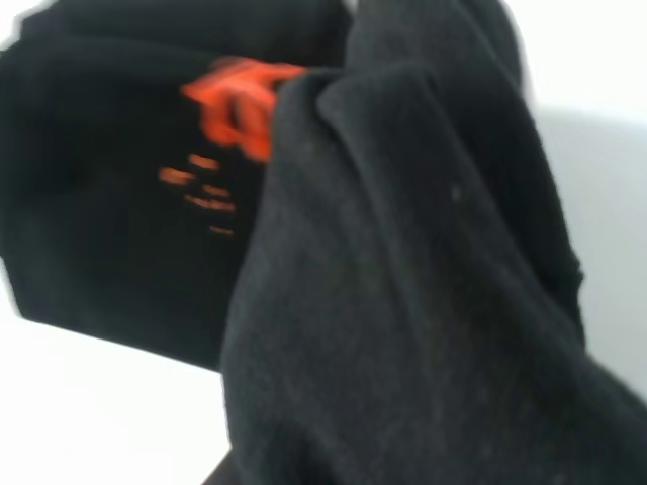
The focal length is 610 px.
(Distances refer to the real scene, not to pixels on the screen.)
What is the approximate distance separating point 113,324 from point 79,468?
3.66 inches

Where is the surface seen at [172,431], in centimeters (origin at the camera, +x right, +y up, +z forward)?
(-7.7, -9.5, 31.4)

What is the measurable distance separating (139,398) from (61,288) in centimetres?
6.9

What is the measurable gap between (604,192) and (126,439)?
10.19 inches

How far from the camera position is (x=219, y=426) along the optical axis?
0.30 m

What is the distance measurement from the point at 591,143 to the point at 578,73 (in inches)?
1.04

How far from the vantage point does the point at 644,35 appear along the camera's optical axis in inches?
8.56

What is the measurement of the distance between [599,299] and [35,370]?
28.4cm

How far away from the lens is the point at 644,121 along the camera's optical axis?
223 millimetres

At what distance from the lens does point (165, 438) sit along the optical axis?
316 millimetres

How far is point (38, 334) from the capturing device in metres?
0.33

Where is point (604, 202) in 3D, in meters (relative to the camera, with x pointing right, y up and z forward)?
(0.106, 0.017, 0.231)

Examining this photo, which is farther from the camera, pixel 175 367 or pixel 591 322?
pixel 175 367

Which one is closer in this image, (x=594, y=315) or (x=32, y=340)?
(x=594, y=315)

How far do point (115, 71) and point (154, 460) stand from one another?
0.642ft

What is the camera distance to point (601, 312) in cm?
23.9

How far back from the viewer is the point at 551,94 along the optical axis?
230 mm

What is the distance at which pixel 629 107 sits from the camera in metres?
0.22

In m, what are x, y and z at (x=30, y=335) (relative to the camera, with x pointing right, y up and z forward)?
(-0.156, -0.048, 0.331)

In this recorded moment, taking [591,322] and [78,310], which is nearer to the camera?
[591,322]

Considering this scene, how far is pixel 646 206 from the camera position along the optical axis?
0.23 metres
